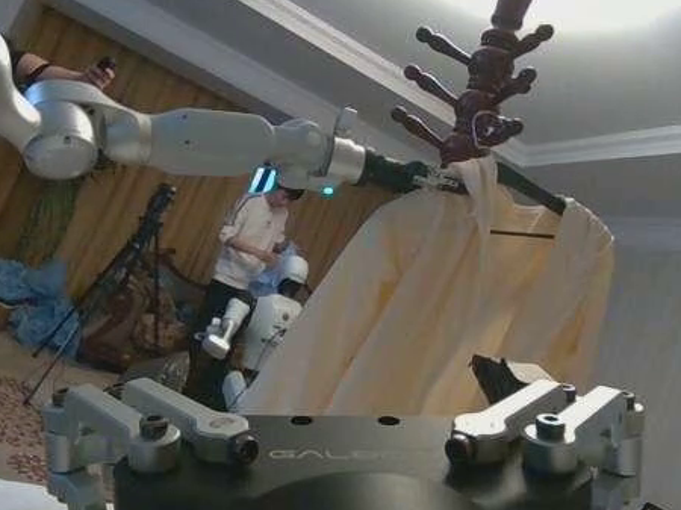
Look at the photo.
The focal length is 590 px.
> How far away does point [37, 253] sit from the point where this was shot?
roughly 4.45 m
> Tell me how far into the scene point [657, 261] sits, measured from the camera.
roughly 4.41 m
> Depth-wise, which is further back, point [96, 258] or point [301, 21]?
point [96, 258]
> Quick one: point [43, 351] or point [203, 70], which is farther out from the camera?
point [203, 70]
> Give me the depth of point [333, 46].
roughly 3.82 m
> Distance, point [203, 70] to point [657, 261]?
roughly 3.67 m
